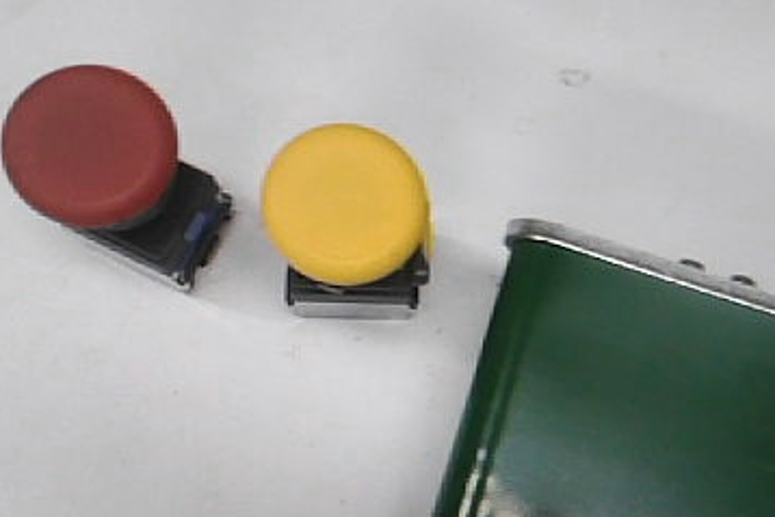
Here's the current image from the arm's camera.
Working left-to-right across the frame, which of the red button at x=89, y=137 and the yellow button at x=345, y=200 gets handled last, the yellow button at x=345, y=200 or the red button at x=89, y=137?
the yellow button
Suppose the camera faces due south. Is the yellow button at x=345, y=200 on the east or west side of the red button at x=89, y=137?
west
